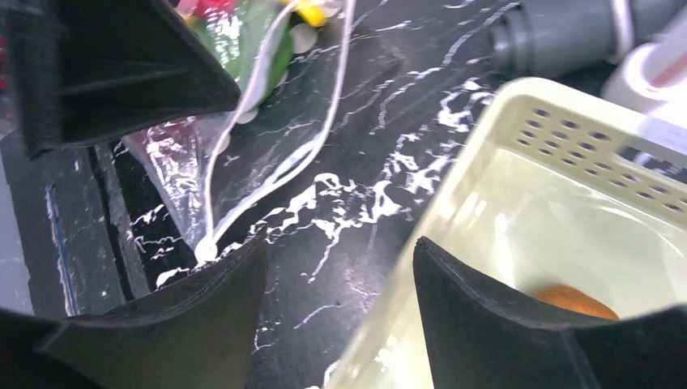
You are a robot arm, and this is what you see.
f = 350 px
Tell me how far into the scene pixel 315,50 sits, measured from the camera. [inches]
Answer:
12.3 in
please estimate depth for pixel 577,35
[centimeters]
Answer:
20.5 cm
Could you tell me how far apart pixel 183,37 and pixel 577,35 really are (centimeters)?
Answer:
21.5 cm
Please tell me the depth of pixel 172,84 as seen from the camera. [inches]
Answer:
5.7 in
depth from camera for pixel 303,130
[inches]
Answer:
12.0 in
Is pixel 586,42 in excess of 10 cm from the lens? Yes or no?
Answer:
yes
